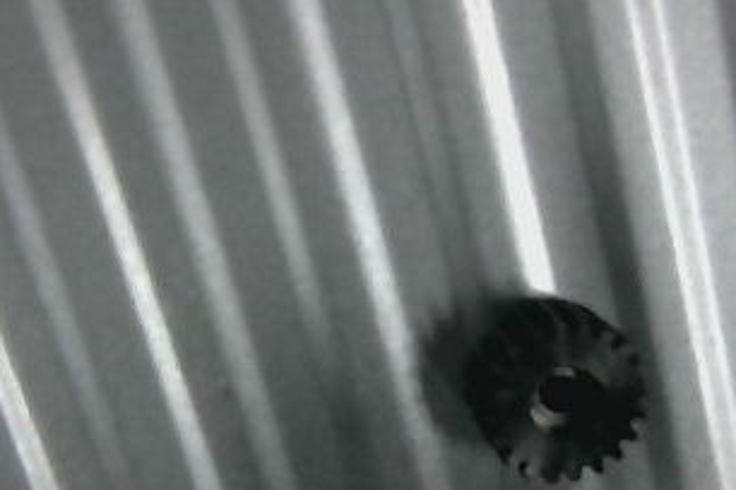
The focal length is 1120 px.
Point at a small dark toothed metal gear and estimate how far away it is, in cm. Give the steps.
Position in the image: (554, 378)
Edge pixels: (483, 337), (624, 442)
Apparent size = sqrt((624 - 483)^2 + (442 - 337)^2) = 176 px
Physical size ≈ 2.3 cm
Depth = focal length * physical size / apparent size = 1120 * 2.3 / 176 = 14.6 cm
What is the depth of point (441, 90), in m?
0.14
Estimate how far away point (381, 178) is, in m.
0.14
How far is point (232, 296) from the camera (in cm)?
14.6
